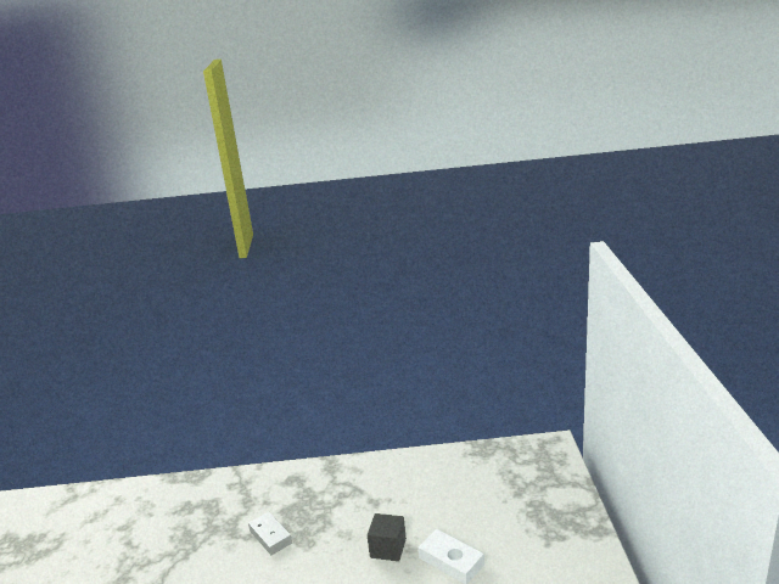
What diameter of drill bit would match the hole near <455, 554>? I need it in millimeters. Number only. 21
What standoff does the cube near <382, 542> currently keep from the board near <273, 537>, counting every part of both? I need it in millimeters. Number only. 117
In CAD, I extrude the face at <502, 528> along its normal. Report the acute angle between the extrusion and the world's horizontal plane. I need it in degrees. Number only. 90
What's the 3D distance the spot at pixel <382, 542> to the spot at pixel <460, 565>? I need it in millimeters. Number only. 109
